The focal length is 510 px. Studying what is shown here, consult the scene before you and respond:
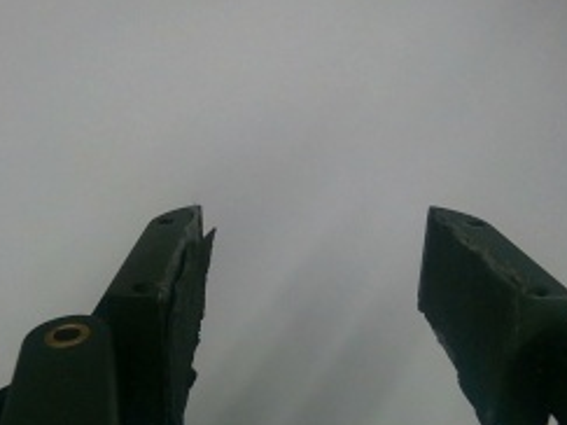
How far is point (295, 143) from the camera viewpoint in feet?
0.700

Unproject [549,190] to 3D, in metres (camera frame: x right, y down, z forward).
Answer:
(0.106, -0.009, 0.205)

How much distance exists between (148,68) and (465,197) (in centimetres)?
15.1

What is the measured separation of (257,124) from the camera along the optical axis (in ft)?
0.714

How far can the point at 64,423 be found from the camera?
5.4cm

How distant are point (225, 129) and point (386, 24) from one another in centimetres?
10.1

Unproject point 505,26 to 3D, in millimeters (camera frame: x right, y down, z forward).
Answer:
(109, -92, 252)

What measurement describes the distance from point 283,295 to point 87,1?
0.187m

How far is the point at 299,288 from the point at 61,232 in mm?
93

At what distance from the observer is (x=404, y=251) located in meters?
0.190

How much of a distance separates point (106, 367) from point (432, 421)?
0.421 ft

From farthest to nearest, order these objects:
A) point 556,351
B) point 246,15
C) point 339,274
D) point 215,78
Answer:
point 246,15
point 215,78
point 339,274
point 556,351

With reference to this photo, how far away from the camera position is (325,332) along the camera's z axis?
17.3cm

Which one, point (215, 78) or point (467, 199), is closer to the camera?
point (467, 199)

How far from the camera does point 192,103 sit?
0.223 m

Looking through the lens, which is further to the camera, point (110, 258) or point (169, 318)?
point (110, 258)

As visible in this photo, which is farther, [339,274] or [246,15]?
[246,15]

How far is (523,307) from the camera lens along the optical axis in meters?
0.071

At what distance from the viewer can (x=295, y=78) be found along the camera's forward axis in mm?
232

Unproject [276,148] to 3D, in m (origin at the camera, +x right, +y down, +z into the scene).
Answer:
(-0.003, -0.027, 0.212)

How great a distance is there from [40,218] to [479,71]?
20.2 centimetres

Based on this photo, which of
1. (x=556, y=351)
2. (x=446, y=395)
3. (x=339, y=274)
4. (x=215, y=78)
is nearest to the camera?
(x=556, y=351)

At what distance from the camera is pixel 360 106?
224 mm
